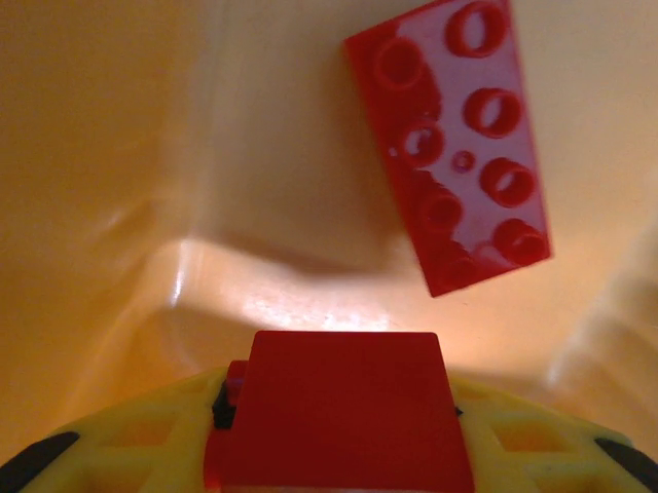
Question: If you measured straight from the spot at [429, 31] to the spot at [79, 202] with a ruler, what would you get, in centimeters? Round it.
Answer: 8

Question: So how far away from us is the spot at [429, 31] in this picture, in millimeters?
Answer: 76

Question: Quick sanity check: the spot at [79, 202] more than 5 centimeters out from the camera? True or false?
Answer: True

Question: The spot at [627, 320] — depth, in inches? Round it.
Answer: 5

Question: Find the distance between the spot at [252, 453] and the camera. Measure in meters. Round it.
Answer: 0.06

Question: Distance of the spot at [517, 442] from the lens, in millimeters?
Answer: 64

